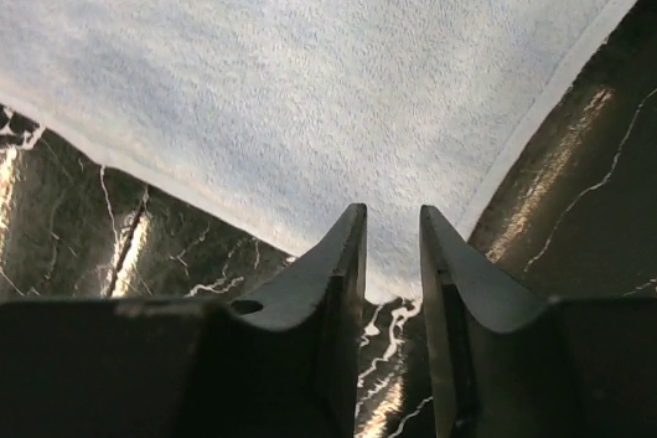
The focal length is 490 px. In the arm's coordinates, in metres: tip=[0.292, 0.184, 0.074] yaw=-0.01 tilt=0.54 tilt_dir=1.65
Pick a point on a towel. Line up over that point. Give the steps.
Towel: pixel (286, 36)
Spot straight below the gripper: (401, 157)
Error right in the image ≈ -0.042 m
Error up in the image ≈ 0.050 m
Image right, in the arm's axes = (cos(yaw), sin(yaw)) = (cos(-0.01), sin(-0.01)) = (1.000, -0.010)
Image up, in the arm's axes = (-sin(yaw), cos(yaw)) = (0.010, 1.000)
Move = error right × image right + error up × image up = -0.042 × (1.000, -0.010) + 0.050 × (0.010, 1.000) = (-0.042, 0.050) m
Goal = tip + move = (0.292, 0.184) + (-0.042, 0.050) = (0.250, 0.234) m
Distance to move = √((-0.042)² + 0.050²) = 0.065 m
Lined up to begin with (within 0.02 m)? 0.065 ≥ 0.02, so no
